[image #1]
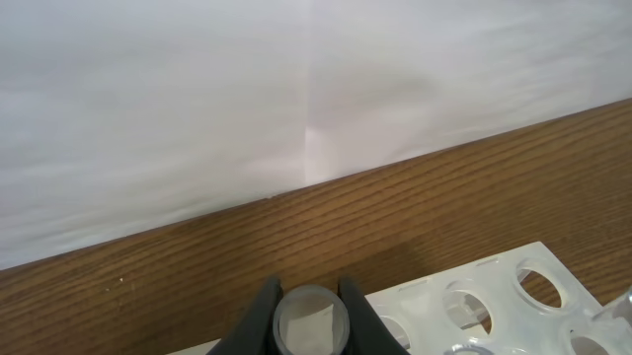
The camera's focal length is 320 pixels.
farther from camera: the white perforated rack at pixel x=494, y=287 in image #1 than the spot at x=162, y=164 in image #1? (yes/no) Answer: No
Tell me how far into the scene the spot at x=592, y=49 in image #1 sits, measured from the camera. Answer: 291 mm
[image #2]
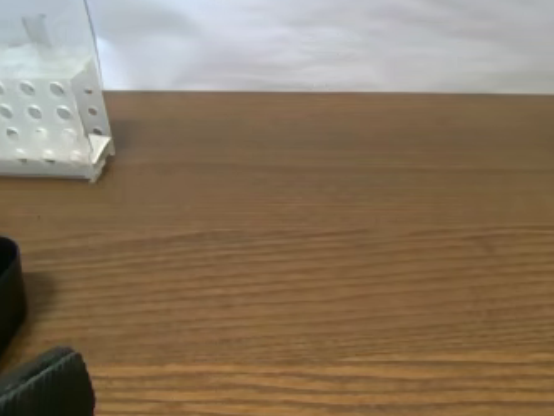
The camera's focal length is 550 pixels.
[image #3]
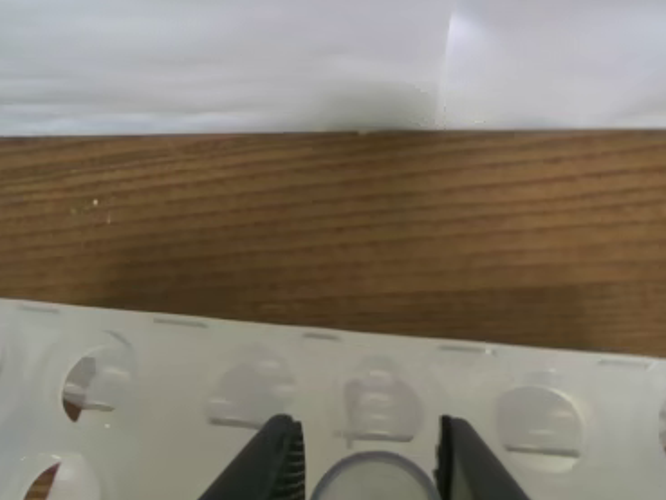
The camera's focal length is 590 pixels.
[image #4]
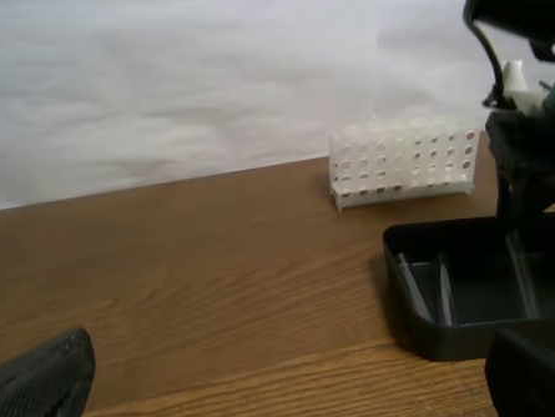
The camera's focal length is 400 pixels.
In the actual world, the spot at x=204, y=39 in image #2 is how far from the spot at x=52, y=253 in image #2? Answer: 296 mm
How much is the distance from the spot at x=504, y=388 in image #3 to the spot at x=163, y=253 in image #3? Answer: 171 mm
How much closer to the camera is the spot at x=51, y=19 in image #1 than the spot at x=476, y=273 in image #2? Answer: 218 mm
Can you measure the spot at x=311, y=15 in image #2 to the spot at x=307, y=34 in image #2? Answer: 20 mm
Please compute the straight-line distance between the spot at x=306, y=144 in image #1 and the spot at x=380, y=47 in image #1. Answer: 86 mm
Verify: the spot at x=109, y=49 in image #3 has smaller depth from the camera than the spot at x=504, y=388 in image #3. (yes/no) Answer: No
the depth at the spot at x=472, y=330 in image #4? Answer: 280 mm
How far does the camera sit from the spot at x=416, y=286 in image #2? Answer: 352 mm
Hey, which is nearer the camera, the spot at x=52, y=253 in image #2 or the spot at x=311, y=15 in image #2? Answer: The spot at x=52, y=253 in image #2
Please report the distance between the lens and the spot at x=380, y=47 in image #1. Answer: 212 mm
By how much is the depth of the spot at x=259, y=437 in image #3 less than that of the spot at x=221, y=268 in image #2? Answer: 289 mm
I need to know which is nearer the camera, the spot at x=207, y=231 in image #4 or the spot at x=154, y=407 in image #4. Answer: The spot at x=154, y=407 in image #4
